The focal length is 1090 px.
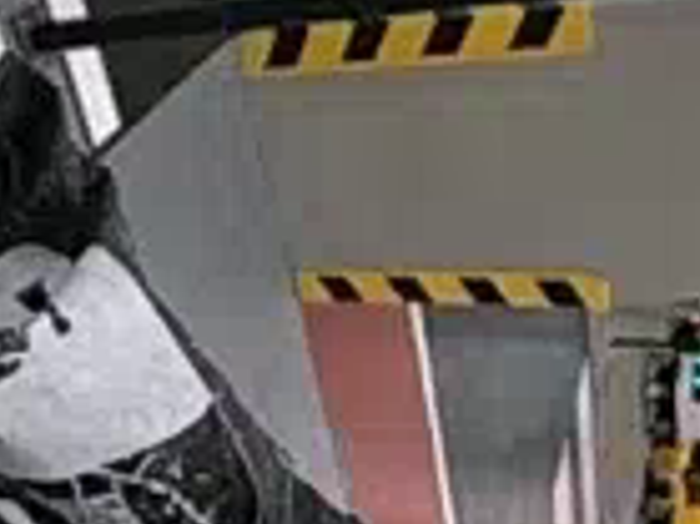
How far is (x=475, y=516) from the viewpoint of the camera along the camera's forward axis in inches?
188.08

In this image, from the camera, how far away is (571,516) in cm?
700.8

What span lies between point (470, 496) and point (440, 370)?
785 mm

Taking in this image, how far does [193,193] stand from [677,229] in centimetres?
106.7

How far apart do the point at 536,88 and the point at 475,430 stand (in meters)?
2.567

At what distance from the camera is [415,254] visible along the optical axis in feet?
8.851

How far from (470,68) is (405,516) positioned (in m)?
1.940

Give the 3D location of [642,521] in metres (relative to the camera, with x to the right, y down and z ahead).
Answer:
(2.241, 2.008, 8.346)

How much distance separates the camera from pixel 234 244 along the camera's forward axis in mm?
2545

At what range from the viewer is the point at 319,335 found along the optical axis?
10.126ft

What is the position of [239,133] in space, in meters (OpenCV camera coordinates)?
(-0.261, -0.293, 2.571)

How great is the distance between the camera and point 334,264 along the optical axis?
9.114 ft

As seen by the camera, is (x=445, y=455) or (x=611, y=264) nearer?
(x=611, y=264)

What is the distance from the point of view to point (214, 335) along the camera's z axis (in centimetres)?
244.9

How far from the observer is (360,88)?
8.368 ft

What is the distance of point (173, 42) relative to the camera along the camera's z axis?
2.294m

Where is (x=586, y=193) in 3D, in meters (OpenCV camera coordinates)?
(0.525, -0.146, 2.502)

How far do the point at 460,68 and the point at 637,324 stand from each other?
6.076 m

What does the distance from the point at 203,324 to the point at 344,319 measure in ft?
3.086
